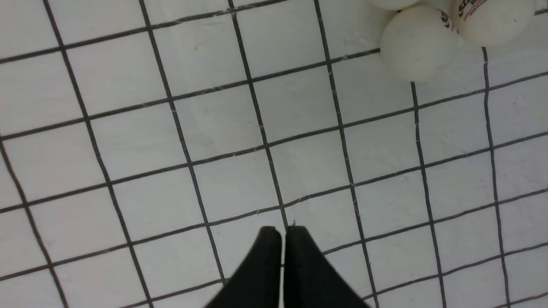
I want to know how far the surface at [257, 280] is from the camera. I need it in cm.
About 8.3 cm.

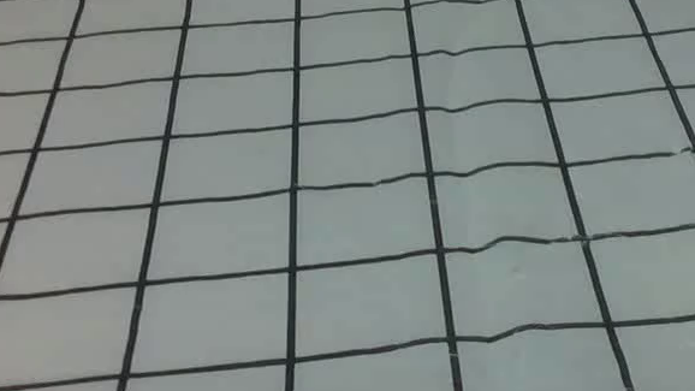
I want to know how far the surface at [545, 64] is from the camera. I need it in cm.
About 41.3 cm.

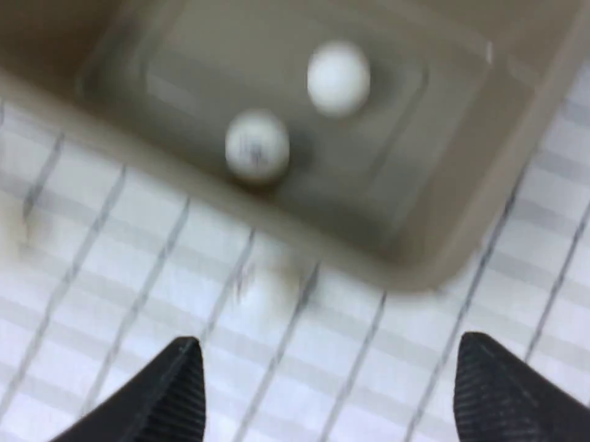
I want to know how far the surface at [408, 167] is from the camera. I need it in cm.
About 36.3 cm.

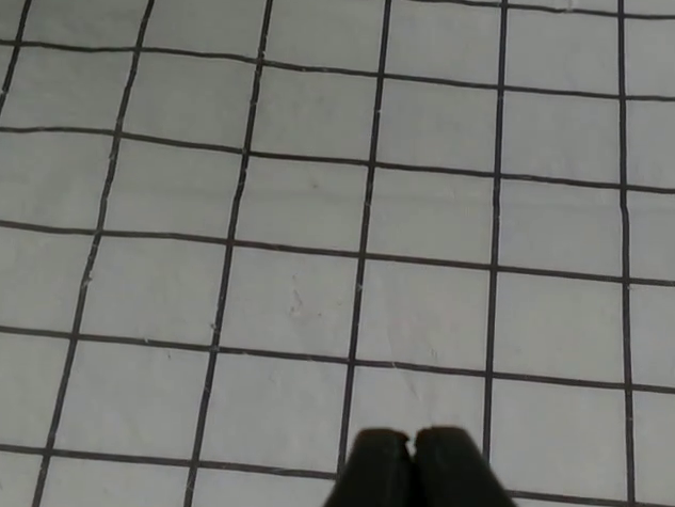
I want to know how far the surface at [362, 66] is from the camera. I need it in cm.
About 38.4 cm.

